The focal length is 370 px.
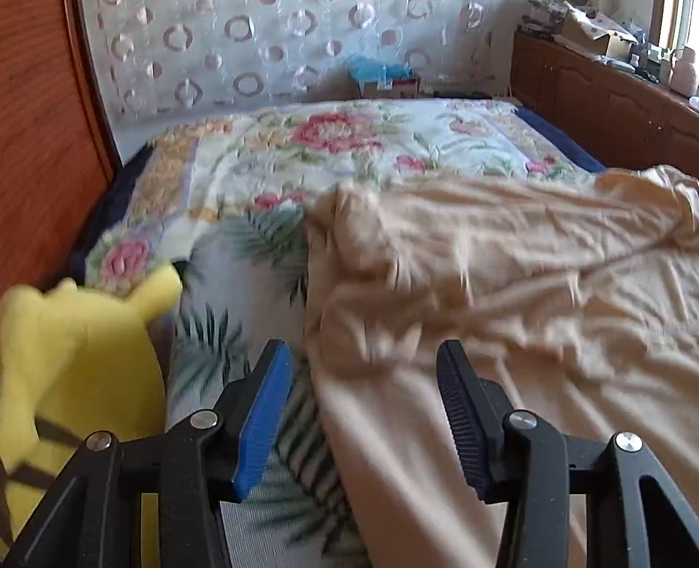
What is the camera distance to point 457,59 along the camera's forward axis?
67.59 inches

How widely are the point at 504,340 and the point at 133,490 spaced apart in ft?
0.654

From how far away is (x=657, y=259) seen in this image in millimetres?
248

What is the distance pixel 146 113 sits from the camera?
5.365 ft

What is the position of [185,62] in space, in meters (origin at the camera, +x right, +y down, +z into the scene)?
(-0.843, -1.097, 1.501)

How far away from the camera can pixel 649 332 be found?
0.201 metres

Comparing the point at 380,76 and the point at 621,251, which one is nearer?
the point at 621,251

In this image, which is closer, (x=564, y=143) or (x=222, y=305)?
(x=222, y=305)

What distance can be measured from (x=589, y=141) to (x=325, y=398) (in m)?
1.817

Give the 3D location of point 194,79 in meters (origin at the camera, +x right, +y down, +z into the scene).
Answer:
(-0.808, -1.031, 1.578)

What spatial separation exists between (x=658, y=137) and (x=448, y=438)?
5.151 ft

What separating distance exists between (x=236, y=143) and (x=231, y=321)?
3.045 feet

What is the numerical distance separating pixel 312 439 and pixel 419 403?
0.058 m

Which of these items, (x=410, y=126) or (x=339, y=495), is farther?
(x=410, y=126)

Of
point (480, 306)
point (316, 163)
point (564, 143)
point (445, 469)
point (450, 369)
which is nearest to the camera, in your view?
point (450, 369)

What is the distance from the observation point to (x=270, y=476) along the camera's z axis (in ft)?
0.549

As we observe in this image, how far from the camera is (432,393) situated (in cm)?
18.6

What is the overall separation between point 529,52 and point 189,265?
2.175m

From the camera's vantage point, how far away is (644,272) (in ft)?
0.788

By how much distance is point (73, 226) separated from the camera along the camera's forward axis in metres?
0.728

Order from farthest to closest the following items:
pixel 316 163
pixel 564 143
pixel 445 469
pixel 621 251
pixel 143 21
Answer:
pixel 143 21
pixel 564 143
pixel 316 163
pixel 621 251
pixel 445 469

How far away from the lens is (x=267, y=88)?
1702 mm

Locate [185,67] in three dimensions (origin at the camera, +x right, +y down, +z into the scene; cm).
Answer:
(-84.8, -107.7, 152.3)
